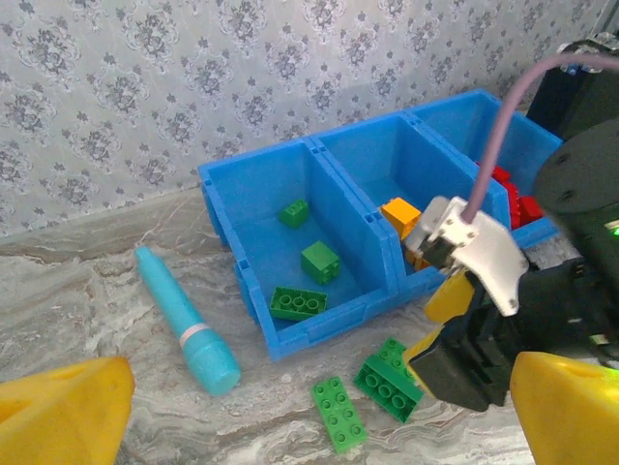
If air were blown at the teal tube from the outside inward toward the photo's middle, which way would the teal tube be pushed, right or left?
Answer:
Right
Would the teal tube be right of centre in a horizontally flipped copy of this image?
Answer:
Yes
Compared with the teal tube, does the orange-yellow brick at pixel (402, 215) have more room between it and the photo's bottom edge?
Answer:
Yes
